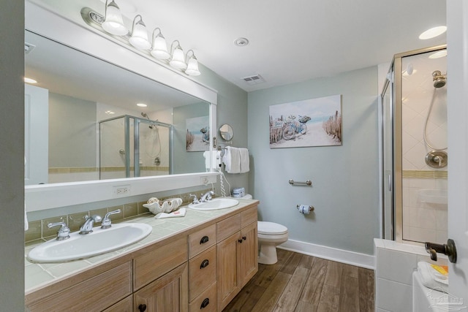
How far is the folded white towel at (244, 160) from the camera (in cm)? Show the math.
Edges: (243, 147), (245, 172)
Actual size ≈ 34.5 cm
Size in the image = √((245 − 243)² + (172 − 147)²) = 25 px
Focal length ≈ 200 px
Distance = focal length × actual size ÷ size in the image = 200 × 34.5 ÷ 25 = 276.0 cm
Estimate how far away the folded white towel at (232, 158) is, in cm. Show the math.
Edges: (230, 146), (231, 173)
Actual size ≈ 34.3 cm
Size in the image = √((231 − 230)² + (173 − 146)²) = 27 px
Distance = focal length × actual size ÷ size in the image = 200 × 34.3 ÷ 27 = 254.1 cm
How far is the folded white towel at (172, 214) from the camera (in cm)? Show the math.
Edges: (154, 216), (186, 212)
Actual size ≈ 23.6 cm
Size in the image = √((186 − 154)² + (216 − 212)²) = 32 px
Distance = focal length × actual size ÷ size in the image = 200 × 23.6 ÷ 32 = 147.5 cm
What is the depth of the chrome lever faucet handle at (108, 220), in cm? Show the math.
Edges: (117, 209), (104, 228)
Actual size ≈ 14.5 cm
Size in the image = √((117 − 104)² + (228 − 209)²) = 23 px
Distance = focal length × actual size ÷ size in the image = 200 × 14.5 ÷ 23 = 126.1 cm
